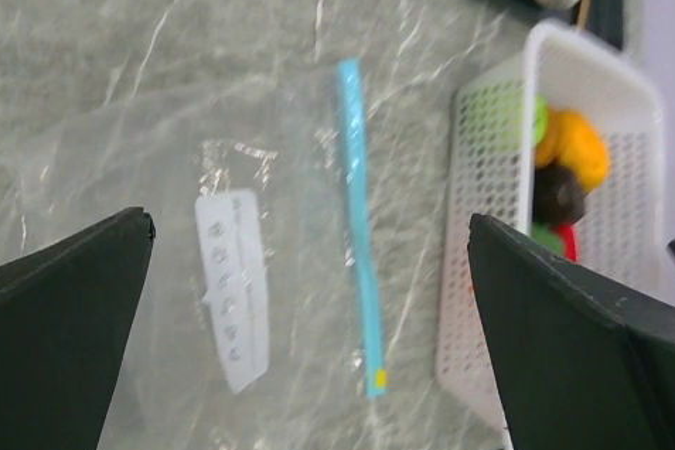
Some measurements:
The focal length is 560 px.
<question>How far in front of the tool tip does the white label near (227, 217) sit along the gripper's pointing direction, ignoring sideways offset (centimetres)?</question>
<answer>Around 11.0 cm</answer>
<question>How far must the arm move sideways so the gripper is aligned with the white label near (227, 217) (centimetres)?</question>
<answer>Left 6.0 cm</answer>
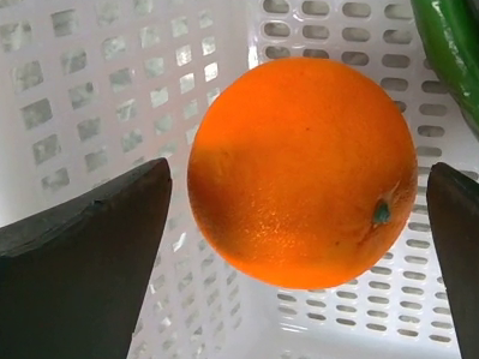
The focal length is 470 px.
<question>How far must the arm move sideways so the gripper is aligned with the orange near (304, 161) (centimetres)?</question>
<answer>Right 0.3 cm</answer>
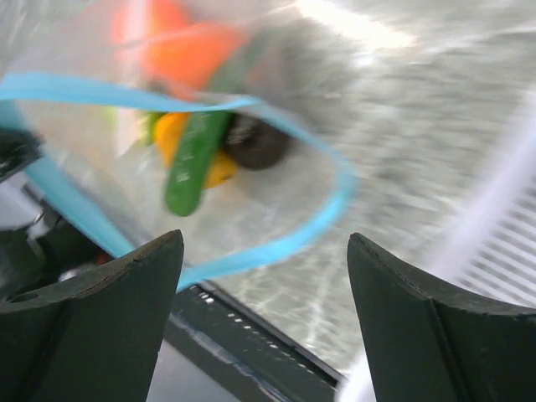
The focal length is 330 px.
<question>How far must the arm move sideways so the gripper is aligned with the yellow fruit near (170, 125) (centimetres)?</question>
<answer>Left 8.5 cm</answer>
